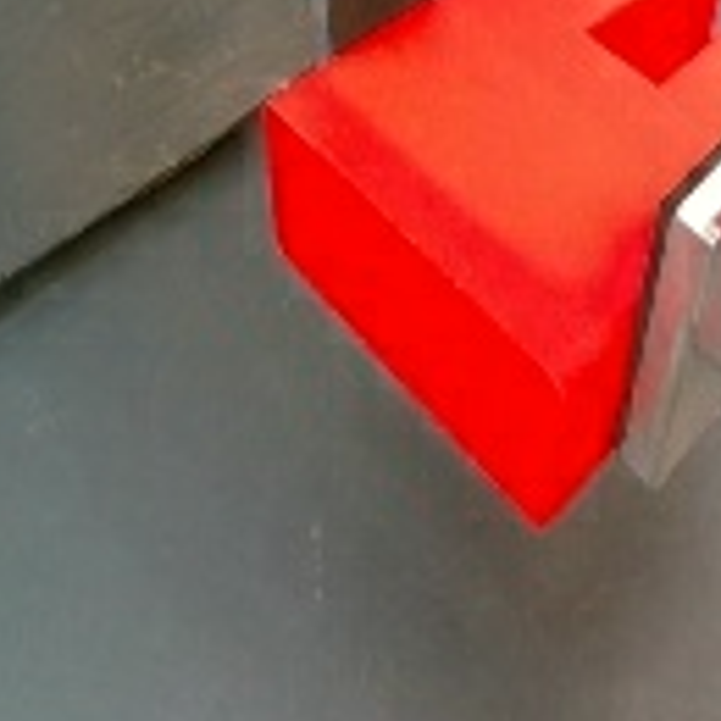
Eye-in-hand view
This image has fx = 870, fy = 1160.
Q: Range to pixel (662, 446) (cm)?
A: roughly 12.4 centimetres
Q: If I'm looking through this camera, how far away is pixel (152, 185) (cm)?
A: roughly 24.5 centimetres
Q: Looking at this photo, what's the depth of pixel (91, 440) (cm)?
A: roughly 20.1 centimetres
Q: Let me know the depth of pixel (335, 529). In cm, please.
A: roughly 18.6 centimetres
Q: Which is the more distant of pixel (41, 540) and pixel (113, 52)?
A: pixel (113, 52)
Q: How far is pixel (130, 529) from me, looking through this camera (cm)?
A: roughly 18.8 centimetres
Q: need distance pixel (152, 185) to pixel (91, 440)
In cm, please.
A: roughly 6.6 centimetres
